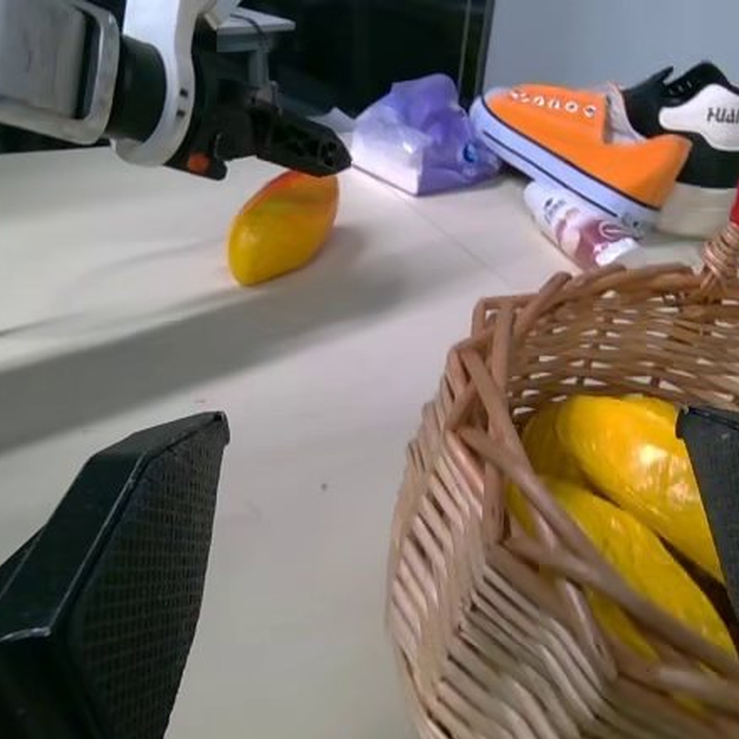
(1) Would a 0.1 metres slot accommodate the mango widthwise?
Solution: yes
